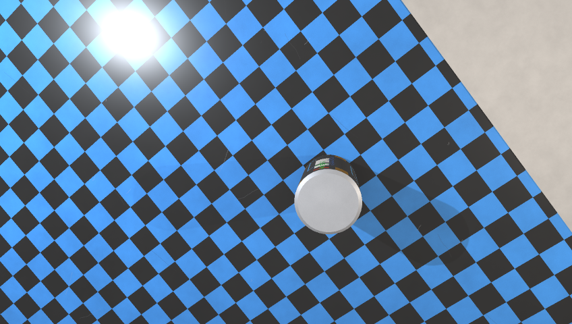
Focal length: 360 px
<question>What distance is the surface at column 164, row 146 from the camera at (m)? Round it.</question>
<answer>0.53 m</answer>
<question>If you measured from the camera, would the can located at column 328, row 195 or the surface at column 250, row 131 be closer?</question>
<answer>the can located at column 328, row 195</answer>
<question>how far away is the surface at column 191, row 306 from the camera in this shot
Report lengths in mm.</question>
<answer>565 mm</answer>
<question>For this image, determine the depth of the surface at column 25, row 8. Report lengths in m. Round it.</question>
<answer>0.52 m</answer>
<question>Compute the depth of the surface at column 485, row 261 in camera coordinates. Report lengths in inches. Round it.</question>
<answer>19 in</answer>
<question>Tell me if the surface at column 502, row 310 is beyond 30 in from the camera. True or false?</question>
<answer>false</answer>
